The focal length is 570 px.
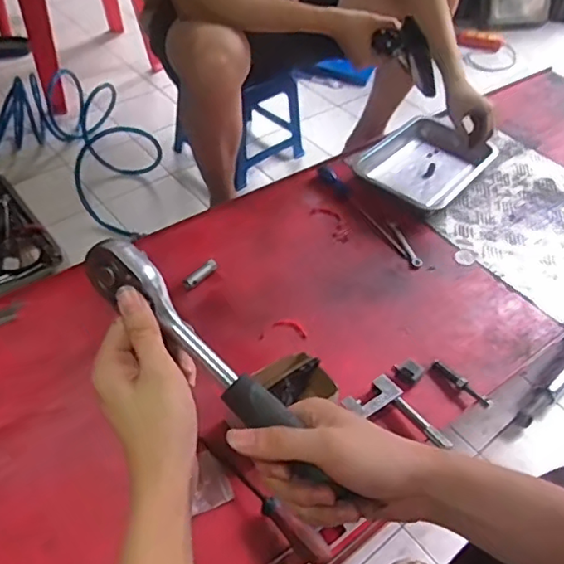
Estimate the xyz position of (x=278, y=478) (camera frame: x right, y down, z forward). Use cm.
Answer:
(-0.2, 12.7, 37.0)

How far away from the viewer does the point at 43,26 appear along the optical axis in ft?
4.696

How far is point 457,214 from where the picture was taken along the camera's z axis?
45.16 inches

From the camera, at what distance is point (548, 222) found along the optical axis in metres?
1.130

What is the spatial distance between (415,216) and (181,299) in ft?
1.570

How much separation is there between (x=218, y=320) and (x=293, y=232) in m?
0.239

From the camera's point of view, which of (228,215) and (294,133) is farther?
(294,133)

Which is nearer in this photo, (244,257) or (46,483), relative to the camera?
(46,483)

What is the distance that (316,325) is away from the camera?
3.076 ft

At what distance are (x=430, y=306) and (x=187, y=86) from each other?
56.7cm

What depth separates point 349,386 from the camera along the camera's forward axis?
2.790ft

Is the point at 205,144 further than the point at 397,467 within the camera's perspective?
Yes

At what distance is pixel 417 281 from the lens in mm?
1025

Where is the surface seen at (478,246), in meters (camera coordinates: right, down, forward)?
(0.373, -0.067, 1.090)

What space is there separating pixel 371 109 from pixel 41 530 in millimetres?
1141

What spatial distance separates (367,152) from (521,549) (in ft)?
3.161

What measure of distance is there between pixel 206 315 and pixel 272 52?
143.7cm

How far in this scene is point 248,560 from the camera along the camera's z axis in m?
0.731

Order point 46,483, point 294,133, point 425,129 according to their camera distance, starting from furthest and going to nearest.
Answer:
point 294,133 > point 425,129 > point 46,483

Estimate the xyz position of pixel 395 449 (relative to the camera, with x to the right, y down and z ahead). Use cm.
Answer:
(7.1, 10.5, 35.9)

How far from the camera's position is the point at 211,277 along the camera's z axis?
100.9 centimetres

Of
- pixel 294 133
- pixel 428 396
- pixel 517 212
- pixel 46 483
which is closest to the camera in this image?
pixel 46 483

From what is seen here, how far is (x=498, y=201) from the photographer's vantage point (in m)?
1.184
